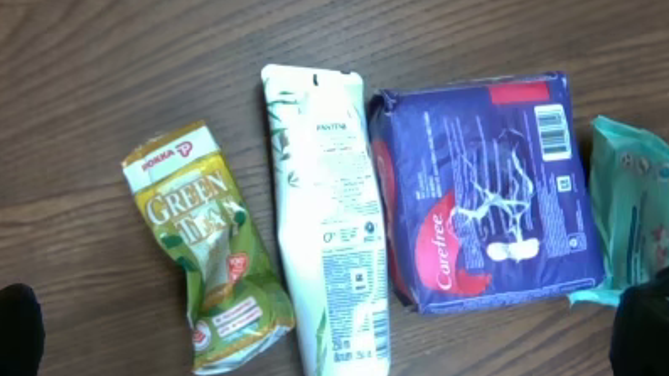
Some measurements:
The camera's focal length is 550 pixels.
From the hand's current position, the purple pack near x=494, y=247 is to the right.
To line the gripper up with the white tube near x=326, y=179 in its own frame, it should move 0.5 cm to the right and 9.8 cm down.
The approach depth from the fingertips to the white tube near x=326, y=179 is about 20.3 cm.
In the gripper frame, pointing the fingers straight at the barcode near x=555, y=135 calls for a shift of 13.9 cm to the right and 7.5 cm down.
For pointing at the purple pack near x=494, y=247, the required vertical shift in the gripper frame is down.
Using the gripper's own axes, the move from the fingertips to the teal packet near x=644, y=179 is 19.5 cm to the right, 10.1 cm down and 20.7 cm forward.
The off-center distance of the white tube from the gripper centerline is 0.5 cm to the right.
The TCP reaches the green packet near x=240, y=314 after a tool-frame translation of 4.0 cm to the left, 13.9 cm down and 13.8 cm forward.
